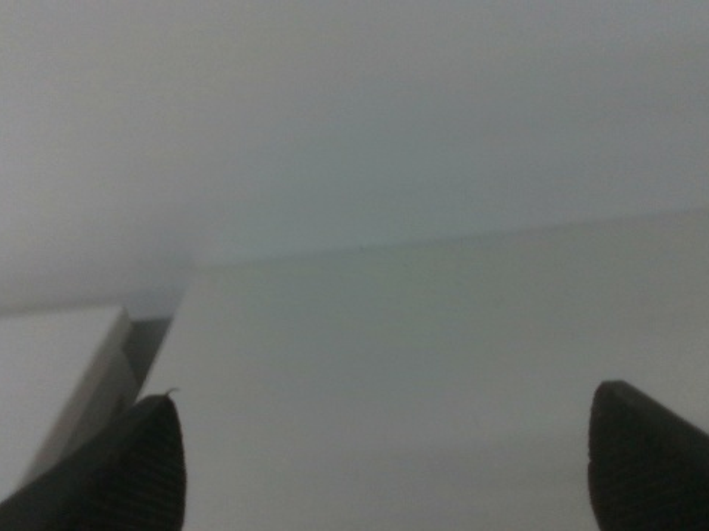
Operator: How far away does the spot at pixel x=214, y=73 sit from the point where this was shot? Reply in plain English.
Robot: From the lens, the spot at pixel x=214, y=73 is about 60.2 centimetres away.
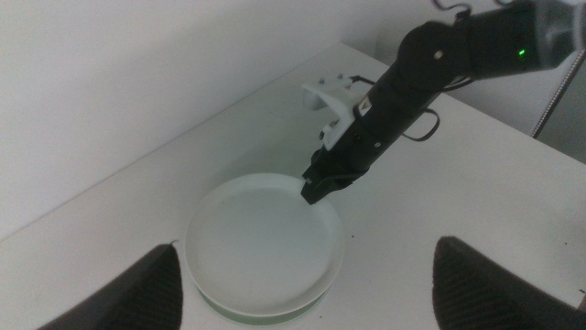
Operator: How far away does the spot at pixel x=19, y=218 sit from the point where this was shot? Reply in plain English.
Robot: From the lens, the spot at pixel x=19, y=218 is about 58.5 centimetres away.
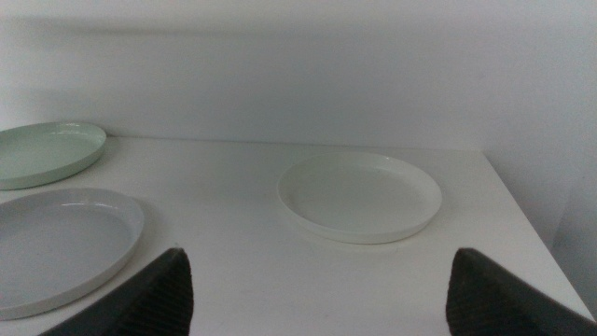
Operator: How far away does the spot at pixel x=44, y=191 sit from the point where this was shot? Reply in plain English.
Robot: From the lens, the spot at pixel x=44, y=191 is about 47.1 centimetres away.
